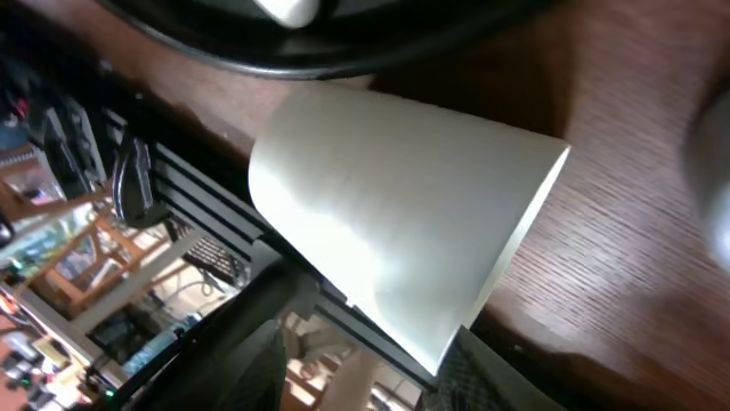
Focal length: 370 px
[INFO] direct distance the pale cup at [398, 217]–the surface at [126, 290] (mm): 1535
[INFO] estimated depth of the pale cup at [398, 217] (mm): 82
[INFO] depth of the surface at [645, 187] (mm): 116
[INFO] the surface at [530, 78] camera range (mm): 115
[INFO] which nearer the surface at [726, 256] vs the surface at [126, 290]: surface at [726, 256]
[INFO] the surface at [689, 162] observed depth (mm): 101
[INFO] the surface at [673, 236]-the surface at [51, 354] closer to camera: surface at [673, 236]
